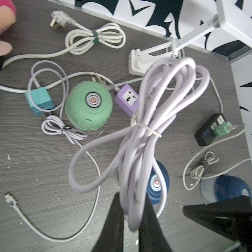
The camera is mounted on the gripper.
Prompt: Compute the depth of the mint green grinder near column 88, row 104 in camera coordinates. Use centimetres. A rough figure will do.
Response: 25 centimetres

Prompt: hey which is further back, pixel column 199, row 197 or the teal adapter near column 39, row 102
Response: pixel column 199, row 197

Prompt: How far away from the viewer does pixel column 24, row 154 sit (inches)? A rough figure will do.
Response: 12 inches

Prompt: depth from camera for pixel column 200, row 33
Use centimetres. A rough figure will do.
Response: 31 centimetres

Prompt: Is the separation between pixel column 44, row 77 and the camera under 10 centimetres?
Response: no

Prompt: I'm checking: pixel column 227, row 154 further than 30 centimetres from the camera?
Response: yes

